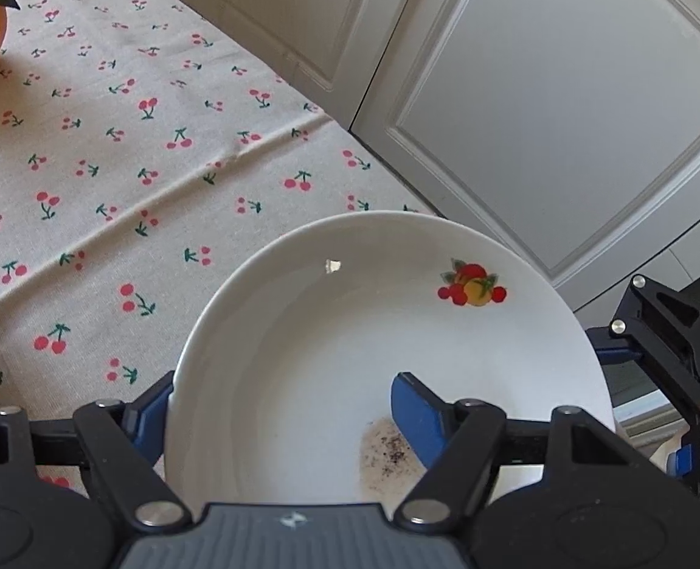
Operator: what depth is the spot at <232, 305> at
Give it in m.
Robot: 0.140
Operator: Please verify whether the lens is less than 0.39m from the spot at <13, 167>.
Robot: yes
Operator: For the spot at <217, 187> and the spot at <509, 257>, whose distance to the camera is larger?
Robot: spot at <217, 187>
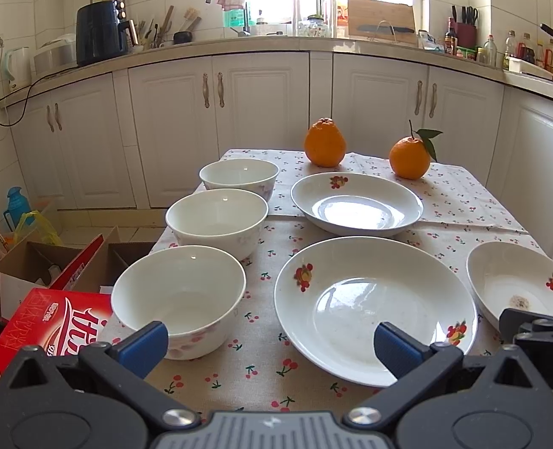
Operator: what depth is the spot at <414, 174> at
Give it in m.
Robot: 0.554
Operator: Please verify whether the lens is less than 0.13m from the spot at <489, 302>.
Robot: no
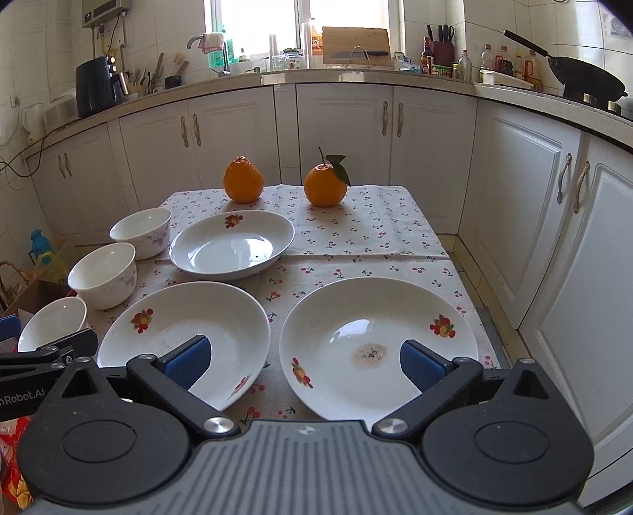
Operator: what depth is the spot at <120, 68> at
Give it in m.
Robot: 1.228
Operator: Please verify whether the lens is less than 0.4m from the spot at <106, 117>.
Robot: no
